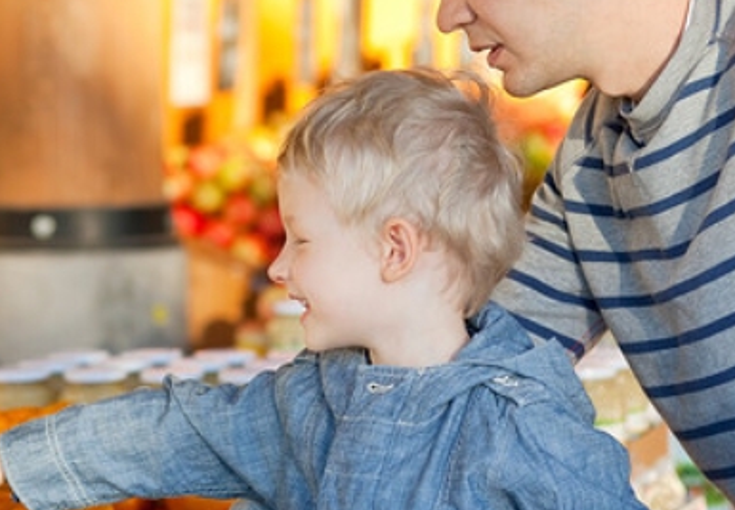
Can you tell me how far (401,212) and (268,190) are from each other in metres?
6.86

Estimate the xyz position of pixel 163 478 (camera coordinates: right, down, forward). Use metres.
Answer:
(-0.24, 0.27, 2.07)

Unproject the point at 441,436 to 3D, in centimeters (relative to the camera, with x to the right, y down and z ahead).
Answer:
(7, 18, 177)

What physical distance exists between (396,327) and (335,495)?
0.61 ft

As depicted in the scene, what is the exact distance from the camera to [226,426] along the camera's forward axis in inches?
80.1

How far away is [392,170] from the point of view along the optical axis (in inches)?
70.1

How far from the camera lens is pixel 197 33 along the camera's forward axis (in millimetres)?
10151

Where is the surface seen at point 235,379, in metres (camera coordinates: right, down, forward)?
(-0.26, 0.24, 3.39)

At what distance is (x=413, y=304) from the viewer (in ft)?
5.99

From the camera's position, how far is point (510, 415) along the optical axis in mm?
1750

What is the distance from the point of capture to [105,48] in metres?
5.86

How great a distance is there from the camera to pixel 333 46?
1041cm

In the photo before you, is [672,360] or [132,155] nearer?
[672,360]

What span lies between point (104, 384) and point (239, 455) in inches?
57.5

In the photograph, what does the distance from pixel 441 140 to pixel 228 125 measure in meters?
9.32

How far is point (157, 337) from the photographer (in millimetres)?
5909

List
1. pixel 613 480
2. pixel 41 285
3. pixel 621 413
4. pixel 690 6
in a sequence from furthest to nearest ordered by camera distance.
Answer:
pixel 41 285
pixel 621 413
pixel 690 6
pixel 613 480

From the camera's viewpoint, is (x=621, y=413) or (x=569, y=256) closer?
(x=569, y=256)

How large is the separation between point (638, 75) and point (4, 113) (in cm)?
414

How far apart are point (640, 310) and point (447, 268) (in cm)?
45

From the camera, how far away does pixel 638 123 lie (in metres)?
2.08

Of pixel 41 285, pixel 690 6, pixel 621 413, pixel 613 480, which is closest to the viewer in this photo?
pixel 613 480
